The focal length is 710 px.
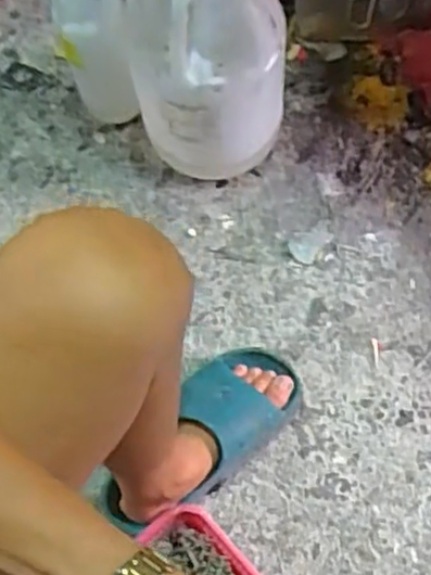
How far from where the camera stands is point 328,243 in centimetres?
89.8

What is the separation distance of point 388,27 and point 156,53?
363 millimetres

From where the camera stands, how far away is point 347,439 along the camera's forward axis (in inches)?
31.54

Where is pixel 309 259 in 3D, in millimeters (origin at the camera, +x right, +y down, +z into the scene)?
(120, -31, 891)

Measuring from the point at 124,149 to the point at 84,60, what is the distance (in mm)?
120

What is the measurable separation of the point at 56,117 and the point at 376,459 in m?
0.604

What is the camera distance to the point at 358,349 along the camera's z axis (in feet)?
2.763

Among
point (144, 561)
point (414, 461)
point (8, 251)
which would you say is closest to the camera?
point (144, 561)

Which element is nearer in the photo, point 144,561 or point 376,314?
point 144,561

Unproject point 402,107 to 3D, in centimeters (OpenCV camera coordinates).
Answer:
(25.2, -23.4, 96.9)

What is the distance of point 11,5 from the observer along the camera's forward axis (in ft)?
3.509

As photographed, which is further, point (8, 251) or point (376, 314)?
point (376, 314)

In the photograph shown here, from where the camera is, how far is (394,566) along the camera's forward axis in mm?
741

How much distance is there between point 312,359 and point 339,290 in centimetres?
9.8

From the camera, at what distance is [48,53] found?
1.045 meters

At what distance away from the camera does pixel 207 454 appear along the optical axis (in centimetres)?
72.0

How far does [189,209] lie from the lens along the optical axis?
92.8 cm

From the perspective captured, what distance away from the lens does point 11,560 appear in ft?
1.077

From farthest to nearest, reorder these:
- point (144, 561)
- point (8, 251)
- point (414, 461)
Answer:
1. point (414, 461)
2. point (8, 251)
3. point (144, 561)

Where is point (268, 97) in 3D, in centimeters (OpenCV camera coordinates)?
(6.1, -20.0, 79.6)

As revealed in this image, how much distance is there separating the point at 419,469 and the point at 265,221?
363 mm

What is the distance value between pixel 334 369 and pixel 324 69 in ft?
1.408
